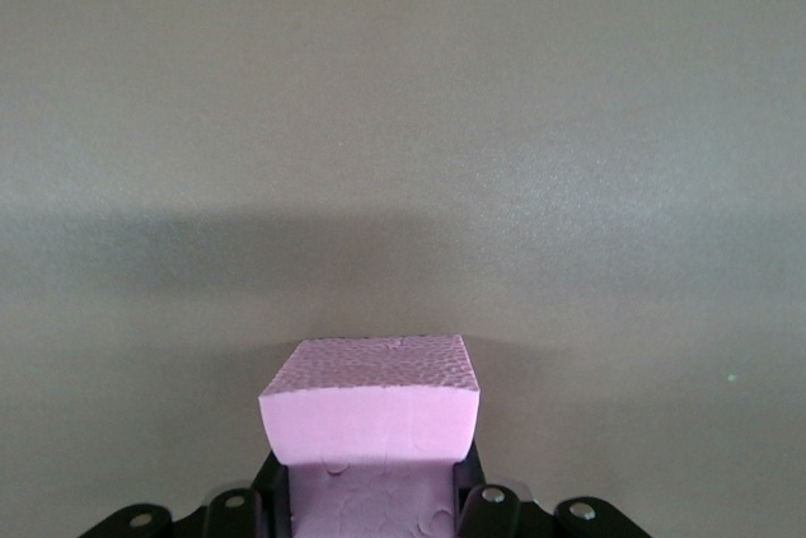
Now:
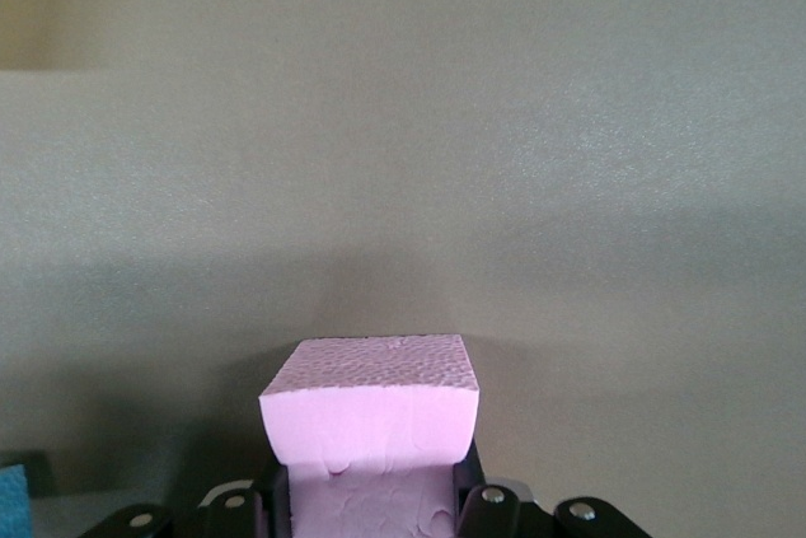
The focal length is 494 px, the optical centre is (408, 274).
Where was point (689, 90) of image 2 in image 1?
[143, 408]
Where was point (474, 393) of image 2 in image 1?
moved
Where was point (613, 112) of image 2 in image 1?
[70, 421]
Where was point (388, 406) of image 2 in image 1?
moved
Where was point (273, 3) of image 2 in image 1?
out of view
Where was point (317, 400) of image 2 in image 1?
moved
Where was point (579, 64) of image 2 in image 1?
[37, 375]
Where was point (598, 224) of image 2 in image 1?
[56, 521]
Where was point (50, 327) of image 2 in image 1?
out of view
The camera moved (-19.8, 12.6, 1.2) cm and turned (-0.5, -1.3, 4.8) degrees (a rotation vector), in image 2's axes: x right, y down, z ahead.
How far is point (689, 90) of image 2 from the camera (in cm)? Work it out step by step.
Same point in image 1: (143, 408)
Lens distortion: small
Without the rotation = (143, 408) rotated by (0.5, 1.3, -4.8) degrees = (170, 423)
Disparity in x = 170 - 689 = -519 px
Pixels from centre = 170 - 408 = -238 px
Depth = (focal length * move right - pixels from centre * move ahead) / disparity = (494 * (-19.8) - (-238) * 1.2) / (-519) = (-9781.2 - (-285.6)) / (-519) = -9495.6 / (-519) = 18.3 cm
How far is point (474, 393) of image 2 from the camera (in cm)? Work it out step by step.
Same point in image 1: it moved, so can't triangulate
Depth: about 12.9 cm
